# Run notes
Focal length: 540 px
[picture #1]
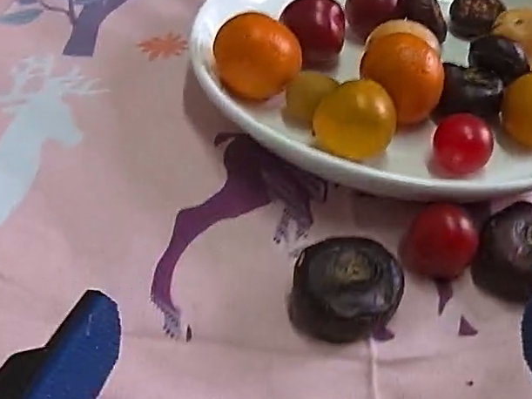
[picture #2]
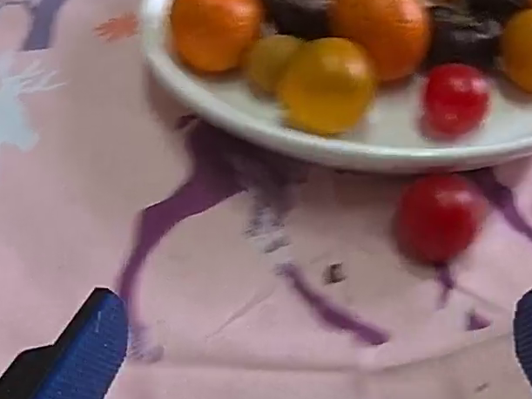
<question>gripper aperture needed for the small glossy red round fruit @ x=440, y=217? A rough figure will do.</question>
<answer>It's about 29 mm across.</answer>
